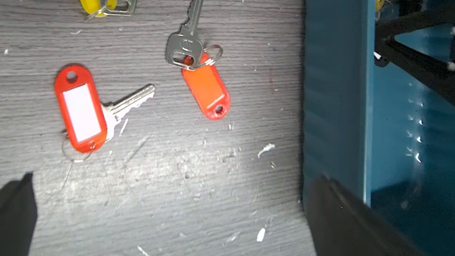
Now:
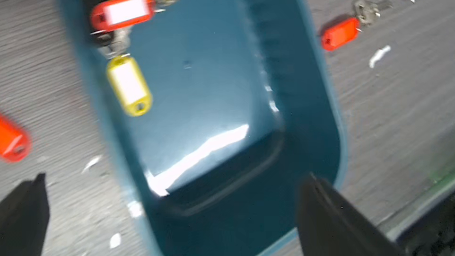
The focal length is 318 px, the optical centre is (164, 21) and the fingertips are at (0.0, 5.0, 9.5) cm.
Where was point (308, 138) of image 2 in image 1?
[451, 199]
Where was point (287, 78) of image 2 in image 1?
[447, 133]
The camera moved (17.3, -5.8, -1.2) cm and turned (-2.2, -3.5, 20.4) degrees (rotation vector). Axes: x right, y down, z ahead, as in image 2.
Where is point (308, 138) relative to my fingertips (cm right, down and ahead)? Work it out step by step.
Same point in image 1: (451, 199)
Lens distortion: small
Without the rotation = (451, 199) rotated by (2.2, 3.5, -20.4) degrees = (529, 75)
Disparity in x = 529 - 308 = 221 px
Pixels from centre = 529 - 164 = 365 px
Depth = (focal length · move right - pixels from centre · move ahead) / disparity = (318 · 17.3 - 365 · (-1.2)) / 221 = (5501.4 - (-438)) / 221 = 5939.4 / 221 = 26.9 cm
Right of the camera ≈ 12.2 cm
Down from the camera ≈ 9.3 cm
From the fingertips = (right, down, depth) - fingertips = (12.2, 9.3, 26.9) - (0.0, 5.0, 9.5) = (12.2, 4.3, 17.4) cm
Is that point where the fingertips would close? no
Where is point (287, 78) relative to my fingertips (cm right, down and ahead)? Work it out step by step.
Same point in image 1: (447, 133)
Lens distortion: small
Without the rotation = (447, 133) rotated by (2.2, 3.5, -20.4) degrees = (502, 12)
Disparity in x = 502 - 287 = 215 px
Pixels from centre = 502 - 164 = 338 px
Depth = (focal length · move right - pixels from centre · move ahead) / disparity = (318 · 17.3 - 338 · (-1.2)) / 215 = (5501.4 - (-405.6)) / 215 = 5907 / 215 = 27.5 cm
Right of the camera ≈ 10.7 cm
Down from the camera ≈ 4.6 cm
From the fingertips = (right, down, depth) - fingertips = (10.7, 4.6, 27.5) - (0.0, 5.0, 9.5) = (10.7, -0.4, 18.0) cm
Is that point where the fingertips would close? no
